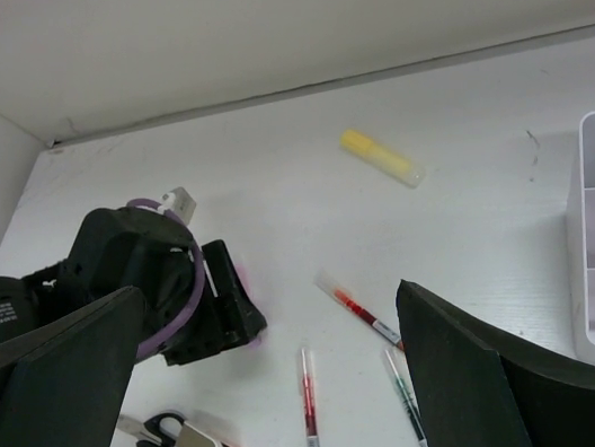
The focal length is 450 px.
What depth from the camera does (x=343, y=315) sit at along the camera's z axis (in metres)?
0.457

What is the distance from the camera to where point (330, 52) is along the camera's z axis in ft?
1.934

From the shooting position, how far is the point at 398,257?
461mm

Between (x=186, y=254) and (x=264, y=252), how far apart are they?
22.7 centimetres

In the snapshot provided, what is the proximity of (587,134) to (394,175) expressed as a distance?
20.8cm

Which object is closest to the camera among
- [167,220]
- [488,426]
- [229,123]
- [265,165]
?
[488,426]

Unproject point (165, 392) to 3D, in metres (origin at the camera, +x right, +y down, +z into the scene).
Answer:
(-0.152, 0.193, 0.498)

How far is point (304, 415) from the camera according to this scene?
1.392 ft

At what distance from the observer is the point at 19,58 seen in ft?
2.176

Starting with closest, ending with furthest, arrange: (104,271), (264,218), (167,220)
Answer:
(104,271) → (167,220) → (264,218)

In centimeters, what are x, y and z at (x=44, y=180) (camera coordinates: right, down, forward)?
(-46.4, -8.0, 80.0)

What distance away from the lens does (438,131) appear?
0.510 metres

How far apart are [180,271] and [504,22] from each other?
466 mm

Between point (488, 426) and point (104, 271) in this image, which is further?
point (104, 271)

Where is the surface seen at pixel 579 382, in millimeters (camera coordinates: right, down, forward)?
(43, 24, 67)

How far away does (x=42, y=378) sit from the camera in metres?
0.086

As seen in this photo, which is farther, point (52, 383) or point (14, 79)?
point (14, 79)

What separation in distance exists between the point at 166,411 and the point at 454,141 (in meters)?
0.439

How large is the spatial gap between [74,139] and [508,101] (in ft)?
2.448

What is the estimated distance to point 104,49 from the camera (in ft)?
2.055

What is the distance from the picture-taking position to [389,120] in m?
0.546

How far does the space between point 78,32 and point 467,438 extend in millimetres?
682

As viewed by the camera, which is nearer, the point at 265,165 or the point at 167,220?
the point at 167,220
